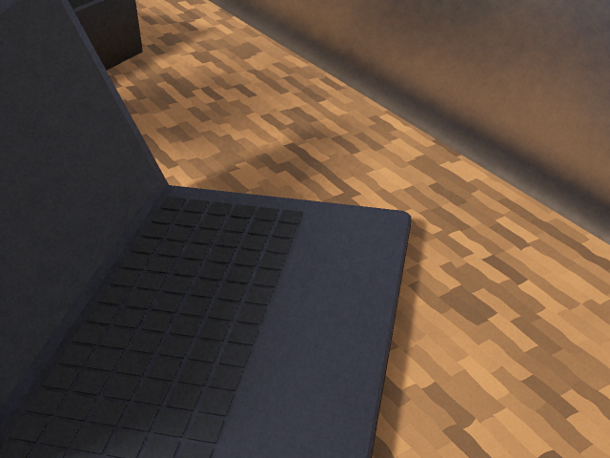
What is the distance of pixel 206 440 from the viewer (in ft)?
1.327

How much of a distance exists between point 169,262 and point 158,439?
0.155m

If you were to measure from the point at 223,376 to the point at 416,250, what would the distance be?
191 mm

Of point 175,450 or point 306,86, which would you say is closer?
point 175,450

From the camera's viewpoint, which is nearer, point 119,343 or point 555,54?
point 119,343

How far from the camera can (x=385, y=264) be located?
0.529 metres

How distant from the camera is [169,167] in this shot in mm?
664

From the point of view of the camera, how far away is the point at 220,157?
26.66 inches

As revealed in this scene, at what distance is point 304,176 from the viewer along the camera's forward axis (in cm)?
65.1

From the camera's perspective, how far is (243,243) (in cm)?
54.9

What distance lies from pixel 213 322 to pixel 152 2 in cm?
67.1

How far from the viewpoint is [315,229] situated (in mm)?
565

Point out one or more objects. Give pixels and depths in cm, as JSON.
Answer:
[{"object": "laptop", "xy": [170, 284], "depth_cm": 51.1}]

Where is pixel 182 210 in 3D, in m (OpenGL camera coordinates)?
(-0.096, 0.014, -0.587)

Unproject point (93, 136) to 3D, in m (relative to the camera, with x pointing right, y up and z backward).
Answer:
(-0.151, 0.066, -0.539)

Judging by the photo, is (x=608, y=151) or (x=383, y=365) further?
(x=608, y=151)

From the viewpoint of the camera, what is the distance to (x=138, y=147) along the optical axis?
58.9 cm

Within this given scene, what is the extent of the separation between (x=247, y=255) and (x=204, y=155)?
0.175m
